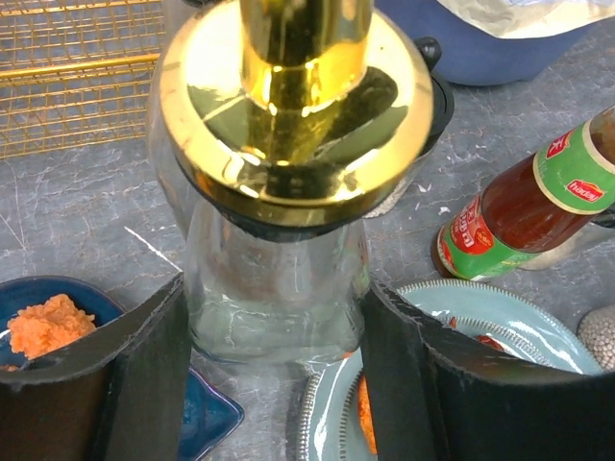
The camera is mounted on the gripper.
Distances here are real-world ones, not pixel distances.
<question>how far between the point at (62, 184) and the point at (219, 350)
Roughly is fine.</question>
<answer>Approx. 26 centimeters</answer>
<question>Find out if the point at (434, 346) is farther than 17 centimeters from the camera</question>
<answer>No</answer>
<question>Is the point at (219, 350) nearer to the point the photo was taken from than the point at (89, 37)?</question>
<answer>Yes</answer>
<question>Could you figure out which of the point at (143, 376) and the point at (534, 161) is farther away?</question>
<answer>The point at (534, 161)</answer>
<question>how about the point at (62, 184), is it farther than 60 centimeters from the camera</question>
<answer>No</answer>
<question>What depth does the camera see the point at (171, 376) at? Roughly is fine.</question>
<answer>Approx. 10 centimeters</answer>
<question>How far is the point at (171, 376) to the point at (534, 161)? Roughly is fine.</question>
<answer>Approx. 21 centimeters</answer>
